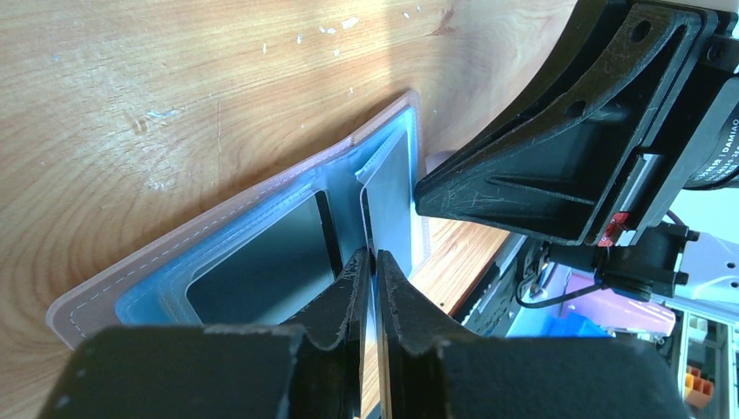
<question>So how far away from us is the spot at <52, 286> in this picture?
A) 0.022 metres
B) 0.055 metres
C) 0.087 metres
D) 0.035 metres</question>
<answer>C) 0.087 metres</answer>
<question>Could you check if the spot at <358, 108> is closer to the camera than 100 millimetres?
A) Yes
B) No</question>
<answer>B) No</answer>
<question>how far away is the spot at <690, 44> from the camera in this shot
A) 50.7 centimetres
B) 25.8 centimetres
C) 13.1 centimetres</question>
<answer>C) 13.1 centimetres</answer>
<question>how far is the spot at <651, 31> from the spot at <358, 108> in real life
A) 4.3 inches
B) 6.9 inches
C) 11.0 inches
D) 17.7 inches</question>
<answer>A) 4.3 inches</answer>
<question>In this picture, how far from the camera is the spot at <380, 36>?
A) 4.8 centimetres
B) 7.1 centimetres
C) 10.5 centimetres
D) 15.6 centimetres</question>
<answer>D) 15.6 centimetres</answer>
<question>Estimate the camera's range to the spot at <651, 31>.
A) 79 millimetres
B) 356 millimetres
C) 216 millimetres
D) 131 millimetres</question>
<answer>D) 131 millimetres</answer>
